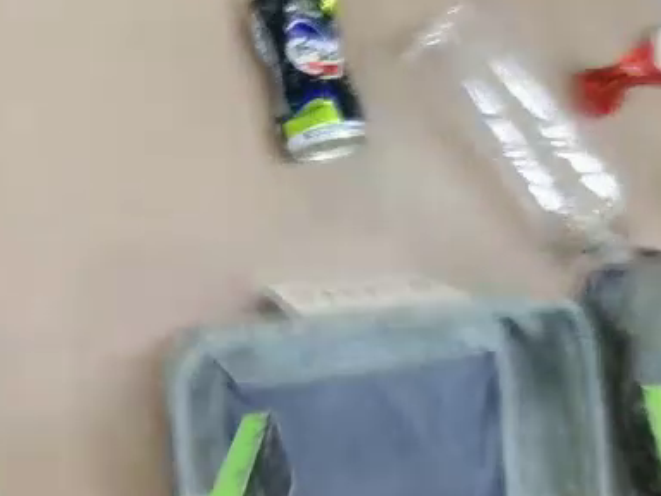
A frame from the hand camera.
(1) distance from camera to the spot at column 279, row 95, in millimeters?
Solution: It's about 427 millimeters away.
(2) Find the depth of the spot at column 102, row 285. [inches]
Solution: 14.9 inches from the camera.
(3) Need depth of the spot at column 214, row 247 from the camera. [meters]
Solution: Approximately 0.409 meters.
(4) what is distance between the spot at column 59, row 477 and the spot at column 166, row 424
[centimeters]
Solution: Looks like 7.7 centimeters.
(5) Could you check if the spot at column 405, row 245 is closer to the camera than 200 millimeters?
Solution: nope
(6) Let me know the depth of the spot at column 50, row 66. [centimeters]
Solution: Roughly 38.9 centimeters.
